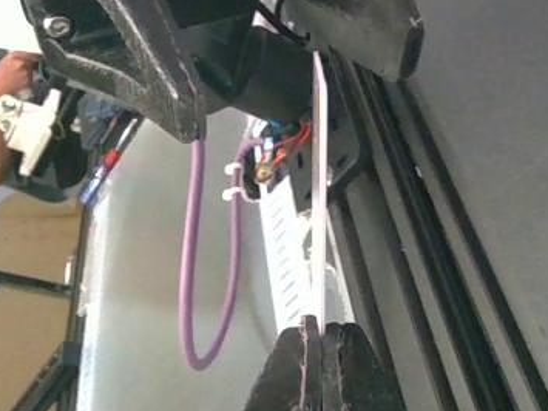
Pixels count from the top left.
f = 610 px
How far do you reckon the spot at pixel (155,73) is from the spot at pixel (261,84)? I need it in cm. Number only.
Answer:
30.2
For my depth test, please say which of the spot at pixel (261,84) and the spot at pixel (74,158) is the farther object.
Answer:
spot at pixel (74,158)
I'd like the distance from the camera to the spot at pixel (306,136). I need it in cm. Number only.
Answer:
43.7
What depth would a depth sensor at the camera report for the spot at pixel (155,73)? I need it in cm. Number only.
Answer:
12.0
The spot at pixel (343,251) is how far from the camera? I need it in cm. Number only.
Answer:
37.3
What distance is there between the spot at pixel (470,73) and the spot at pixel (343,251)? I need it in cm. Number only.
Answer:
12.9
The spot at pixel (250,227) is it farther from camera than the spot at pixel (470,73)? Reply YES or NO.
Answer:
YES
